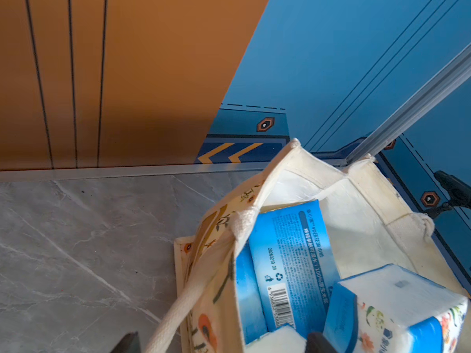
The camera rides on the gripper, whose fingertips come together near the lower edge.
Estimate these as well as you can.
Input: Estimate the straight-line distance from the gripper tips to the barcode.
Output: 20.3 centimeters from the fingertips.
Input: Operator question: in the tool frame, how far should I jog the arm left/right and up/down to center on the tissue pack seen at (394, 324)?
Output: You'd move 12.5 centimeters right and 8.0 centimeters down.
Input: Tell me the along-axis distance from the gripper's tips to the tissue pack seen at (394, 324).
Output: About 7.4 centimeters along the axis.
